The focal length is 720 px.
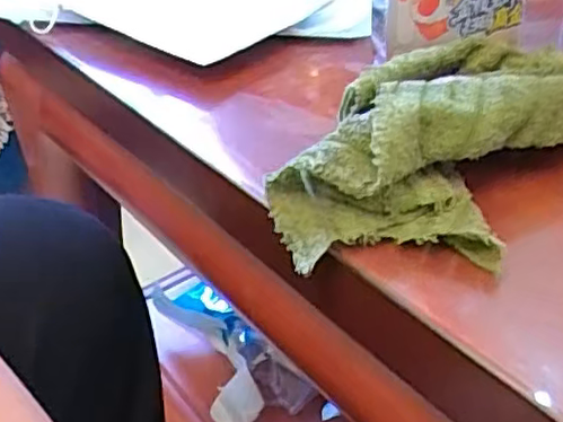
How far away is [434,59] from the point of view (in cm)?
29.5

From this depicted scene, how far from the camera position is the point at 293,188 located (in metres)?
0.276

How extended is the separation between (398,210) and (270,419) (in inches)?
15.76

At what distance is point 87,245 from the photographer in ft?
1.167

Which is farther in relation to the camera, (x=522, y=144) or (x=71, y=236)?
(x=71, y=236)

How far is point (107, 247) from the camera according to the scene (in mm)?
358

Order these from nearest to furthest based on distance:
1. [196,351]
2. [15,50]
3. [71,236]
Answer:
[71,236] < [15,50] < [196,351]

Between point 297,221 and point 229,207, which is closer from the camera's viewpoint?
point 297,221

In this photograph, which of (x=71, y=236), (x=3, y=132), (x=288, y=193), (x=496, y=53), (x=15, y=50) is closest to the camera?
(x=288, y=193)

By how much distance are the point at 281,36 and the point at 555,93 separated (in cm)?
17.3

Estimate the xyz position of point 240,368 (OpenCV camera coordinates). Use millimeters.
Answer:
(-33, 130, 597)

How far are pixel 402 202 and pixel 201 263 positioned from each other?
14.6 centimetres

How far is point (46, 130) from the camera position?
0.546 meters

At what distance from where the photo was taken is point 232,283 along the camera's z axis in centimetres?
35.1

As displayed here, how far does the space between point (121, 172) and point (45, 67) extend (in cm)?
9.0

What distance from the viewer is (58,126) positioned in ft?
1.724

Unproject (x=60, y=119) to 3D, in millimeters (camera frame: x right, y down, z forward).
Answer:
(-157, -65, 518)

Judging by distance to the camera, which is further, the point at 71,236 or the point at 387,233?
the point at 71,236

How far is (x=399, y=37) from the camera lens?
32.9 centimetres

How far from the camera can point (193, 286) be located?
26.61 inches

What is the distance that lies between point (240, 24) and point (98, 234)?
258mm

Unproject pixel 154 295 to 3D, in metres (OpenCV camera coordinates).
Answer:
(-0.122, 0.081, 0.695)

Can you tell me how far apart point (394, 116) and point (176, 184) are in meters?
0.149
